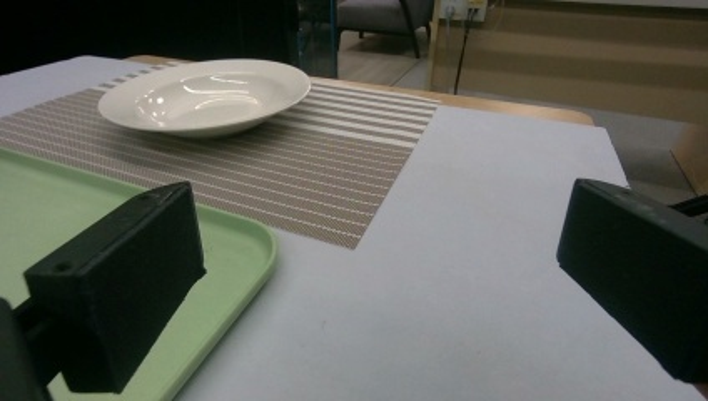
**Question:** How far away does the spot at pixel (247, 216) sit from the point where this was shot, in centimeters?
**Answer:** Approximately 26.7 cm.

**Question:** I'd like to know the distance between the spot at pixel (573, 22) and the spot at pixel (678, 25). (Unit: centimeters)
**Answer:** Straight line: 30.8 cm.

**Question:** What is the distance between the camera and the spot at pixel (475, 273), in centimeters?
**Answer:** The depth is 22.2 cm.

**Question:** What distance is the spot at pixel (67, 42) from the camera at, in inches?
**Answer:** About 38.5 in from the camera.

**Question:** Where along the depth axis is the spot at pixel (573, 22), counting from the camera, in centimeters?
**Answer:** 127.0 cm, roughly.

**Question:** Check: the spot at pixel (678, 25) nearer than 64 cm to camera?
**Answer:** no

